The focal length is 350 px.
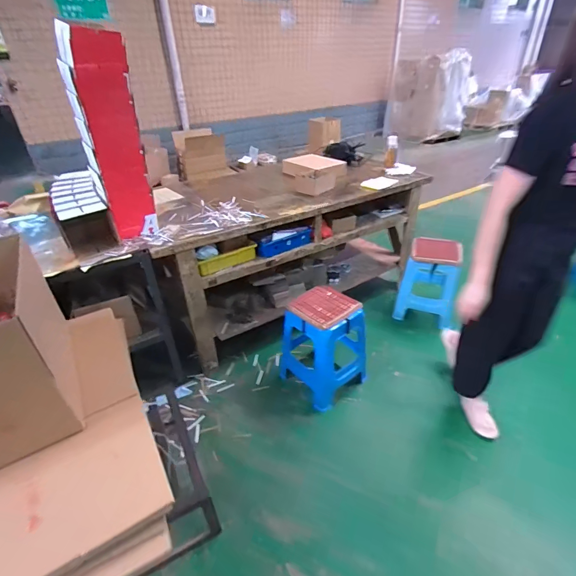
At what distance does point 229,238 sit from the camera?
5.177ft

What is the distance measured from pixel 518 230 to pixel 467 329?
1.390 feet

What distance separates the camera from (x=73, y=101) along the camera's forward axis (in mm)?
1227

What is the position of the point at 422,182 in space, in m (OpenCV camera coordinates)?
(0.805, -0.632, 2.103)

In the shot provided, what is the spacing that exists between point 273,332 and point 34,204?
1.652 meters

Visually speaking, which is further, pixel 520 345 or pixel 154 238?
pixel 154 238

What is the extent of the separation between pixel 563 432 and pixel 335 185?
1643 millimetres

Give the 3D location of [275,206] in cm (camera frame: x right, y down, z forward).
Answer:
(-6.3, -39.8, 172.5)

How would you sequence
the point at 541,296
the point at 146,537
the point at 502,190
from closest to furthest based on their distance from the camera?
the point at 146,537
the point at 502,190
the point at 541,296

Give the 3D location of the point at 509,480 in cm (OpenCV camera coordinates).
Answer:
(94.2, 82.0, 150.0)

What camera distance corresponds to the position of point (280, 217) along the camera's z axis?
1.683 meters

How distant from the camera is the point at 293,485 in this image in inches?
64.03

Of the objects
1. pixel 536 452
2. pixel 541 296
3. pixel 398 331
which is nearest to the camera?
pixel 541 296

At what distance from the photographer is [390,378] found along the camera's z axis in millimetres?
1790

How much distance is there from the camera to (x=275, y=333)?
2038 mm

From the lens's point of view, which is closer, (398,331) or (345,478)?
(345,478)

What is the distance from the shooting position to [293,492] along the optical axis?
5.264ft

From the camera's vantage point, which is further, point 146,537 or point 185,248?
point 185,248

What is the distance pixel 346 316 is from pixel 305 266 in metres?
0.581

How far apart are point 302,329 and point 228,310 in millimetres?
539

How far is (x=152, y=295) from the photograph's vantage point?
162.2 centimetres

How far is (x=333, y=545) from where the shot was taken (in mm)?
1556

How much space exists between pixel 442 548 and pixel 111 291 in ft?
5.888
